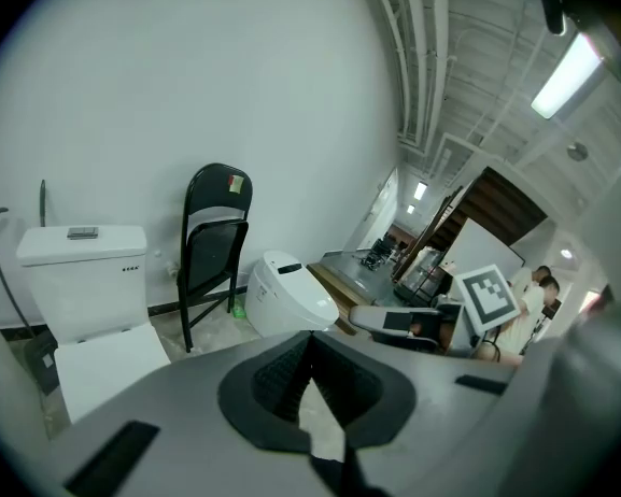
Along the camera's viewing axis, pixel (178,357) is 0.64 m out.
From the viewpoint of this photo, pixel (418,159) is 2.64 m away.
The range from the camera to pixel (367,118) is 1.30 m.
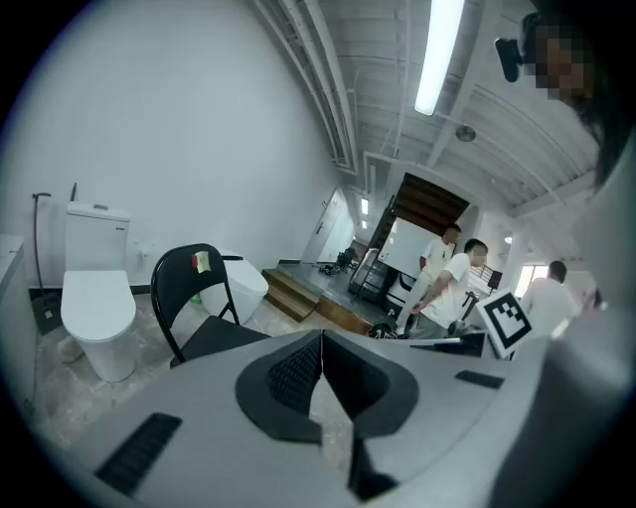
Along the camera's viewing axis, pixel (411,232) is 2.47 m out.
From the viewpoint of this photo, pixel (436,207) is 2.38 m away.
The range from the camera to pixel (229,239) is 1.52 m.
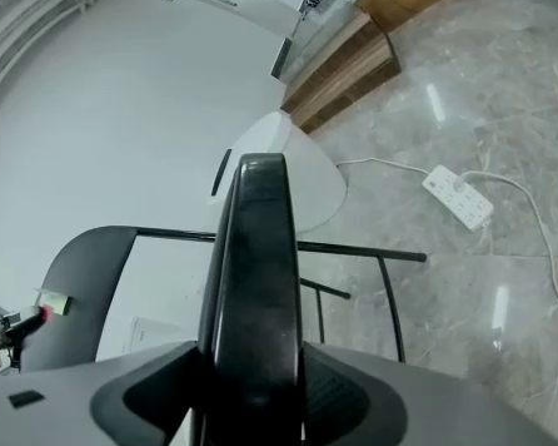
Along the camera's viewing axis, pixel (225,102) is 1.40 m out.
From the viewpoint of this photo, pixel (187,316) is 1.03 m away.
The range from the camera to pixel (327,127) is 1.24 m.
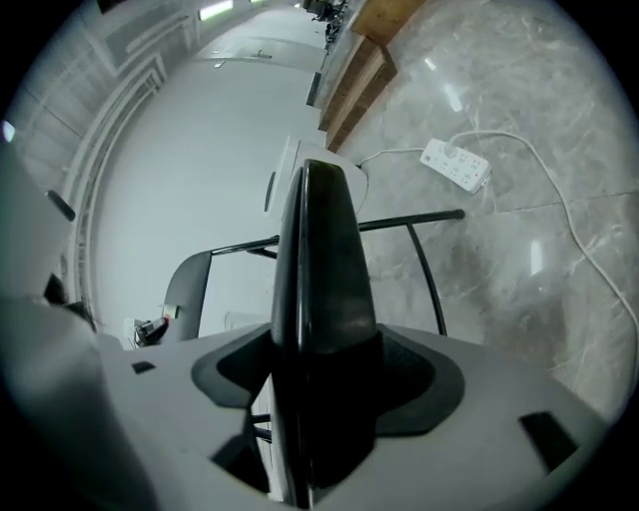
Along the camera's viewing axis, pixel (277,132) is 1.29 m out.
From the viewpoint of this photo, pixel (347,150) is 1.05 m away.
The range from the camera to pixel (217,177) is 1.13 m.
